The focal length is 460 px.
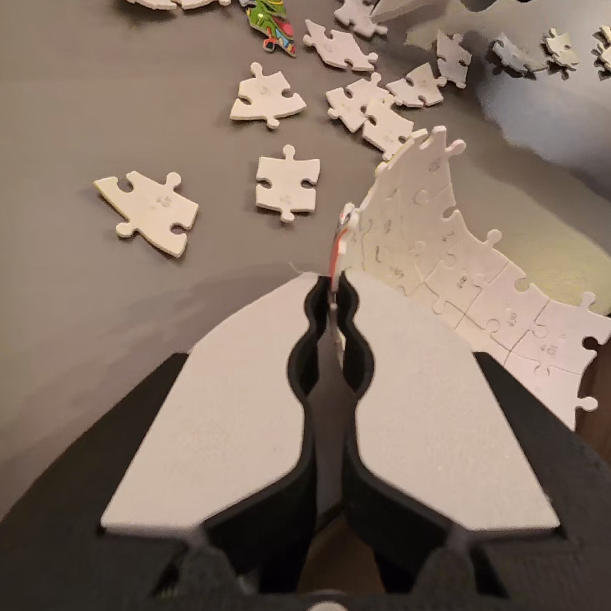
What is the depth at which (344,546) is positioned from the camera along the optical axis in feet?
0.517

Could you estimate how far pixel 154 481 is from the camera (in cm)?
7.0

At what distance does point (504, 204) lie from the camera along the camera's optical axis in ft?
0.811

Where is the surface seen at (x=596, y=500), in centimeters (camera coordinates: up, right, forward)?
(-2.8, 4.2, 6.4)

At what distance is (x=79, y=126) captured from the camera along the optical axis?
0.617 feet

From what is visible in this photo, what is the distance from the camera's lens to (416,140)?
145 mm

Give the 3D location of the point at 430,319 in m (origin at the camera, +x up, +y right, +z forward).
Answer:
(-0.003, 0.029, 0.103)

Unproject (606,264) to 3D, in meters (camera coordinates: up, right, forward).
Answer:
(0.023, 0.172, 0.254)

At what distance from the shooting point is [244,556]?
0.069 m

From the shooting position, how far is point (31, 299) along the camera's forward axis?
157 mm

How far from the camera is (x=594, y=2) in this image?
14.95 inches

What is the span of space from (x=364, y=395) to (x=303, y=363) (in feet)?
0.060

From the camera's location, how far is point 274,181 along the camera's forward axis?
0.668 ft
